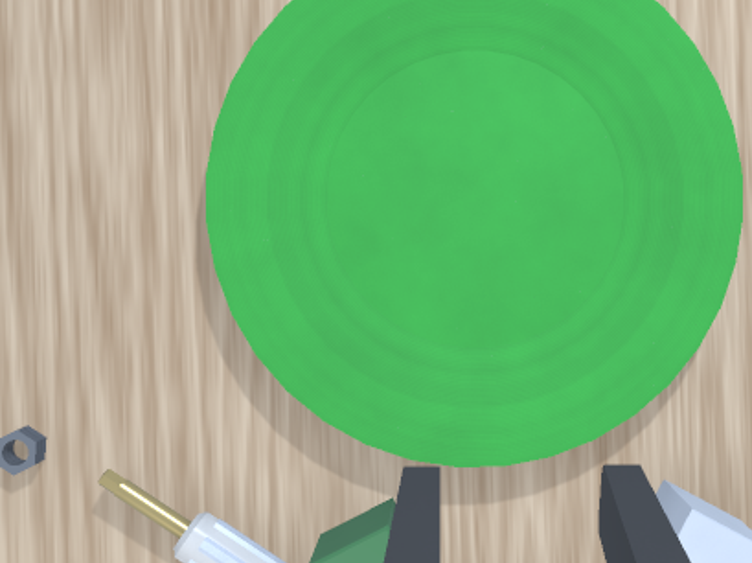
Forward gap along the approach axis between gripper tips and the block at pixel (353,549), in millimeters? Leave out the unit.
162

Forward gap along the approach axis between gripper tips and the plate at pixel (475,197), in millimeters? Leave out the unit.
252

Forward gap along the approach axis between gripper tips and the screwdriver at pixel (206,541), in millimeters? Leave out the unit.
176

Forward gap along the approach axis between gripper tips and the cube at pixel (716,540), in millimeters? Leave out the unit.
161

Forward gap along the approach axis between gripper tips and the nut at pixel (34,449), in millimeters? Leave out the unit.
202

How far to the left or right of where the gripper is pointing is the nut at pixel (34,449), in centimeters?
21.8 left

